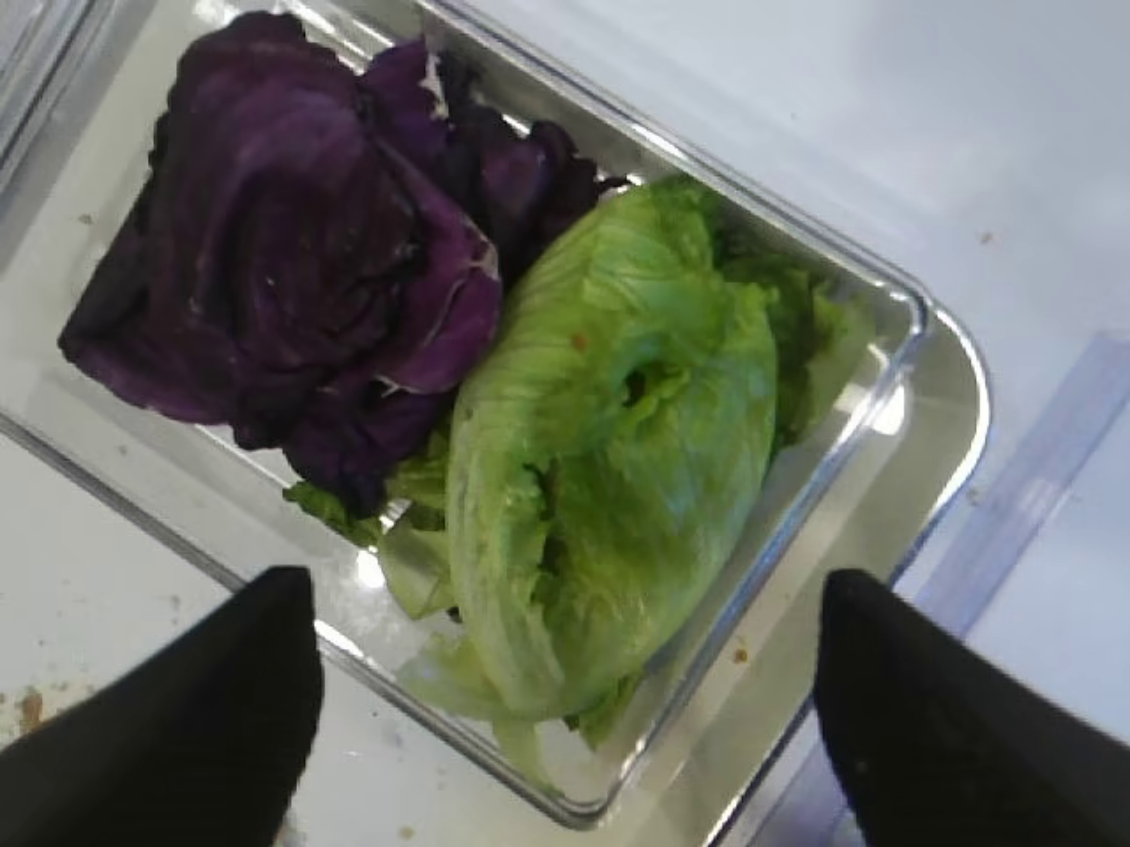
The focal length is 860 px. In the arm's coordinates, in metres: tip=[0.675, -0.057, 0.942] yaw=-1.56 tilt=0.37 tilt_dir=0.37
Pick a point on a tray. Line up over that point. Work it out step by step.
Tray: pixel (89, 96)
Where the gripper would land: (610, 532)
Gap right in the image ≈ -0.150 m
Gap up in the image ≈ 0.113 m
Image right, in the arm's axes = (cos(yaw), sin(yaw)) = (cos(-1.56), sin(-1.56)) = (0.011, -1.000)
Image up, in the arm's axes = (-sin(yaw), cos(yaw)) = (1.000, 0.011)
Move = gap right · image right + gap up · image up = -0.150 · (0.011, -1.000) + 0.113 · (1.000, 0.011) = (0.111, 0.151) m
Goal = tip + move = (0.675, -0.057) + (0.111, 0.151) = (0.786, 0.094) m
Distance to move = √(0.111² + 0.151²) = 0.187 m
Lined up already (within 0.02 m)? 0.187 ≥ 0.02, so no
